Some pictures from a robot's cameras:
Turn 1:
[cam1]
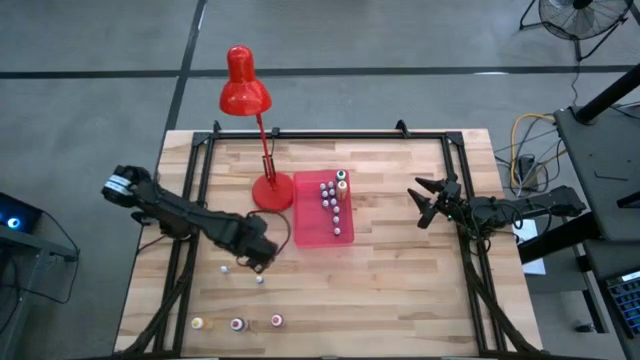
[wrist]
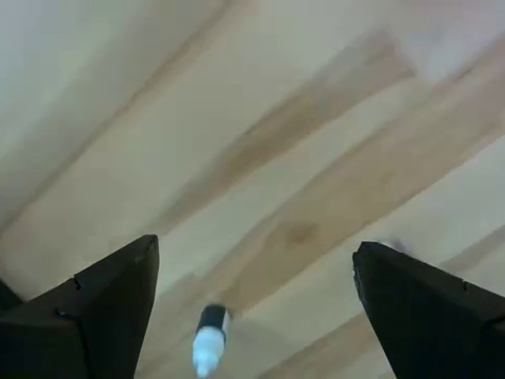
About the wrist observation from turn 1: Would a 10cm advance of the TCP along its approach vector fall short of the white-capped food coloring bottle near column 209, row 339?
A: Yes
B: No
B
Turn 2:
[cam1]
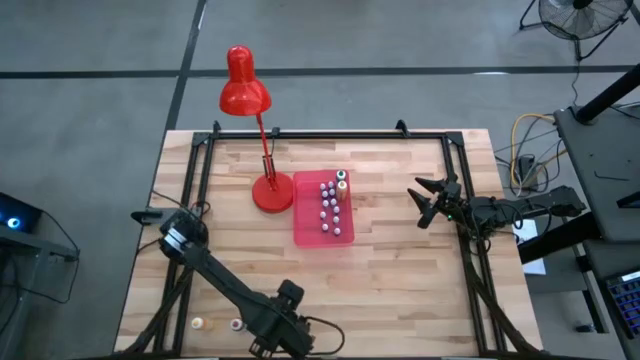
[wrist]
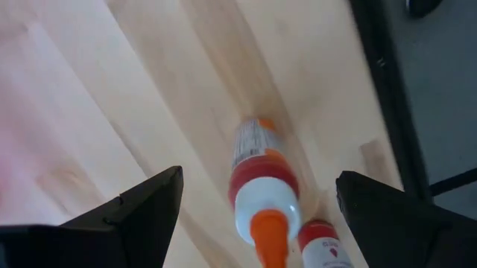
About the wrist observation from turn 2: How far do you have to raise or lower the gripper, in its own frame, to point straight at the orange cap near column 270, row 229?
0.9cm down.
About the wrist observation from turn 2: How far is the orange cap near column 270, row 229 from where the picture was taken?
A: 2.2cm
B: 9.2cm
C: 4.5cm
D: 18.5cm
B
